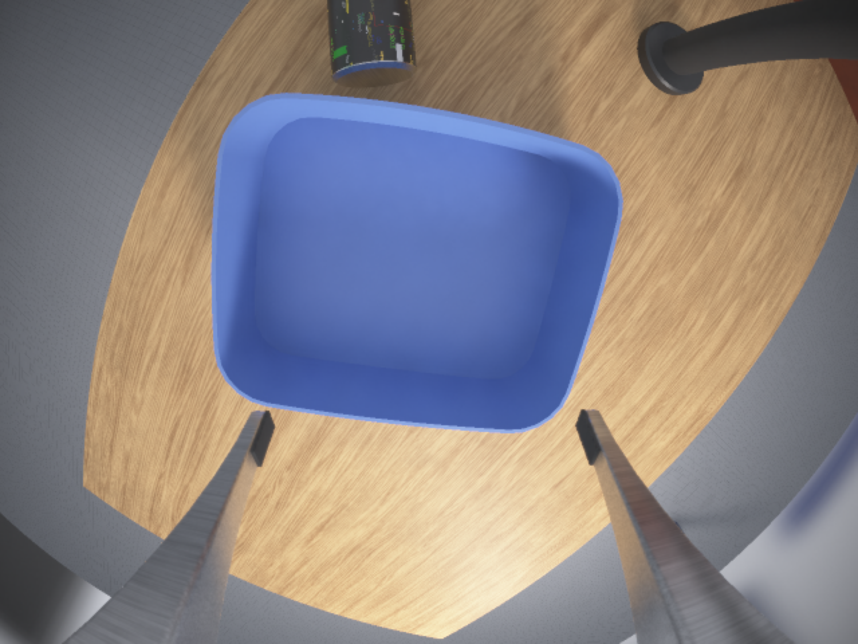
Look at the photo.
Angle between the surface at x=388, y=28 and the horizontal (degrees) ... 25
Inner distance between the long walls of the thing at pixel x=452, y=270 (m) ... 0.252
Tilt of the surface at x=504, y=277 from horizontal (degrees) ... 0
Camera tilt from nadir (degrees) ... 22
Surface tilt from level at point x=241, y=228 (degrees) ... 90
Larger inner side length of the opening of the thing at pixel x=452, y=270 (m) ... 0.313
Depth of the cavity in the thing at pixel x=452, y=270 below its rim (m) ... 0.097
